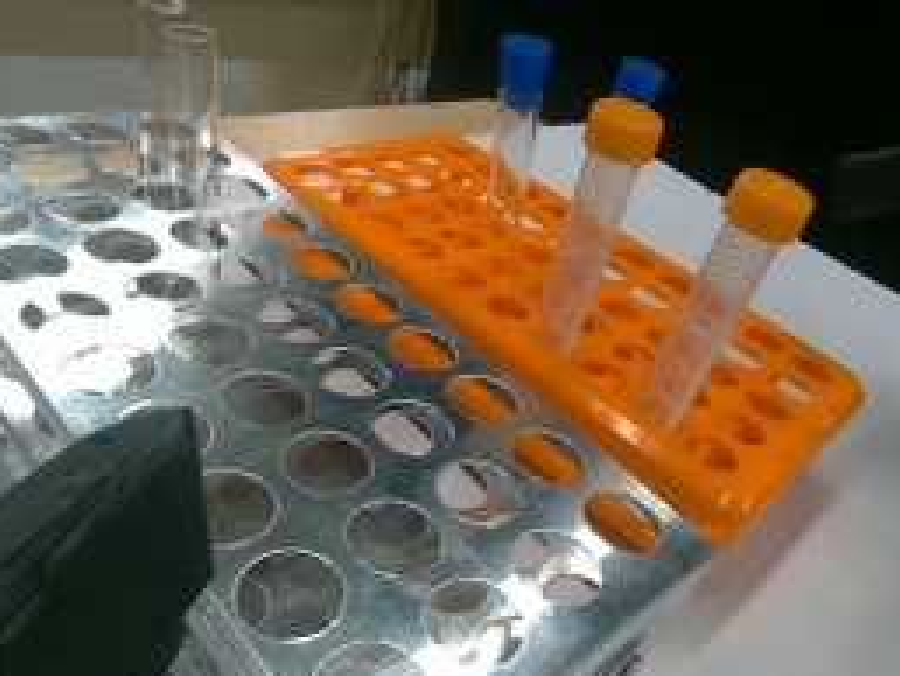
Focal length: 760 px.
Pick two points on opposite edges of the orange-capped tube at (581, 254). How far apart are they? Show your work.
Real span ≈ 8.2 cm
Edges: (551, 348), (632, 102)
Apparent span = √((632 − 551)² + (348 − 102)²) = 259 px
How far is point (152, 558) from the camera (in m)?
0.075
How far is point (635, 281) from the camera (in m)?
0.320
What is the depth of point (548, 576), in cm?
15.1
